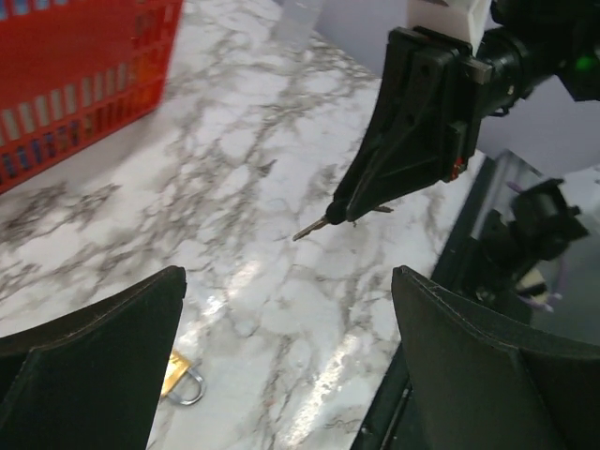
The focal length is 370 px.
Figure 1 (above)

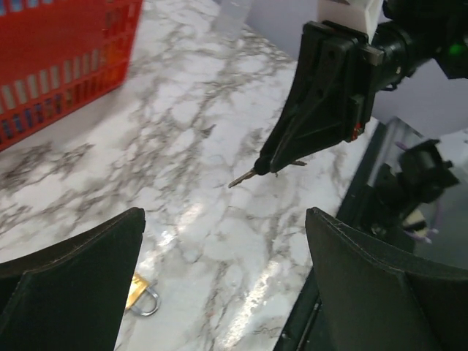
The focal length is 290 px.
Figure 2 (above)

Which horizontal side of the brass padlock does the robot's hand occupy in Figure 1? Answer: right
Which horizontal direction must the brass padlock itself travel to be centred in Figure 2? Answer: right
